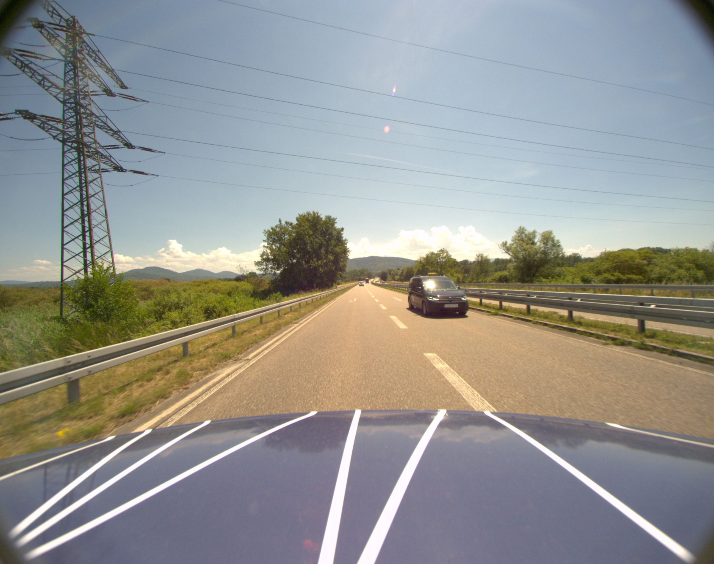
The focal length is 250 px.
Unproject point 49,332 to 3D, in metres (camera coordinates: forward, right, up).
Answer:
(13.34, -16.44, -2.52)

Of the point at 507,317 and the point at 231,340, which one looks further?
the point at 507,317

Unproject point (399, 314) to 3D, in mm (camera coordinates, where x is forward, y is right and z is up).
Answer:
(12459, 2039, -1482)

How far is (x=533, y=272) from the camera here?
45017mm

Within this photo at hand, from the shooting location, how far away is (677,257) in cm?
3058

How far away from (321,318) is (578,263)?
56045 mm

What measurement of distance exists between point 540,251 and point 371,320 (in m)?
45.4

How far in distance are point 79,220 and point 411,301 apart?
2530 centimetres

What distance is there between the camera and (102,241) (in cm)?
2015

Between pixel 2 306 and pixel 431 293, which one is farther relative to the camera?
pixel 2 306

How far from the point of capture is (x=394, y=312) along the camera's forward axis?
532 inches

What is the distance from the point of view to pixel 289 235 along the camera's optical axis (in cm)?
5414

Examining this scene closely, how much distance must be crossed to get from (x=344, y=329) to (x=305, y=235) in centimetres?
4259

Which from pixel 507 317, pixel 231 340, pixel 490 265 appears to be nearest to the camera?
pixel 231 340

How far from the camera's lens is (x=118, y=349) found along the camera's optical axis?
8.48 m

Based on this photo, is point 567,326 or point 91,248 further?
point 91,248

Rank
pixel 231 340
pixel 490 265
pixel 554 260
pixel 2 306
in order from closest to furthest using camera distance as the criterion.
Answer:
pixel 231 340
pixel 2 306
pixel 554 260
pixel 490 265

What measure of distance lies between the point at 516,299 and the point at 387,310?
6.35 m

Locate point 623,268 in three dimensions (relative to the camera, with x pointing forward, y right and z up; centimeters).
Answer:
(3152, 3330, 202)

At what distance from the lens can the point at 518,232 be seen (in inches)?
1855

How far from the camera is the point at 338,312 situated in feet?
47.1

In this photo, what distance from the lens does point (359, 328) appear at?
9.19 meters

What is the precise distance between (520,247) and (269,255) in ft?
150
